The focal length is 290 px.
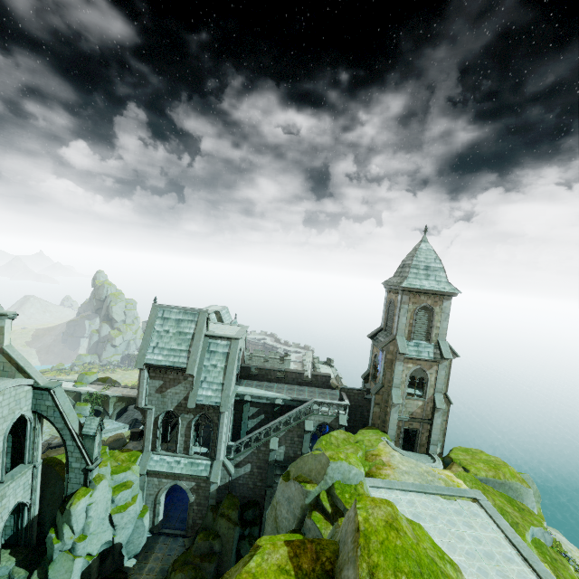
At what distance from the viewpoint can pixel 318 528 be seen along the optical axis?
1441 cm

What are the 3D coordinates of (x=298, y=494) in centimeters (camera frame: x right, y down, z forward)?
(54, 1155, 1631)

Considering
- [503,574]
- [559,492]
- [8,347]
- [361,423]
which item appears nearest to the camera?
[503,574]

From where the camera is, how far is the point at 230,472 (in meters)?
28.0

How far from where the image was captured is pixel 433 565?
7.77m

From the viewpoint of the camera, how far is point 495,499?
66.6ft

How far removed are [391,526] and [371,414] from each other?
74.6 ft

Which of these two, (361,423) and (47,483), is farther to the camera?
(361,423)

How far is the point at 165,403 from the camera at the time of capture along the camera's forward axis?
27.7 meters

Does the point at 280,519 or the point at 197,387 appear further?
the point at 197,387

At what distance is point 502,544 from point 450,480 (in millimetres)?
4559

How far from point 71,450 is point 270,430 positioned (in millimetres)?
16142

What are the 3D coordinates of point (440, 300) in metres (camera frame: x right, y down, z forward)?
(14.65, 1.10, 28.16)

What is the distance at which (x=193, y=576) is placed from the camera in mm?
22578

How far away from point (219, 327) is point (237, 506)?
17353 millimetres

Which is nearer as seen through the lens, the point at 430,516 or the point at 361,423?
the point at 430,516

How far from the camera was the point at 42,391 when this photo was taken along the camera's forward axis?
22.1 m

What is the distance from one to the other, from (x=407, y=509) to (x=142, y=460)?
23352mm

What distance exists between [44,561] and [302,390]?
963 inches

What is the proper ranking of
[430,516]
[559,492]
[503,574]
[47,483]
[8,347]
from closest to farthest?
[503,574], [430,516], [8,347], [47,483], [559,492]

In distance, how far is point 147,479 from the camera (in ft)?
89.9

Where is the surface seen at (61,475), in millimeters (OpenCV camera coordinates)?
(-18740, 15312, 23844)

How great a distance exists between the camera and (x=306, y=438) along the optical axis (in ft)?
92.4
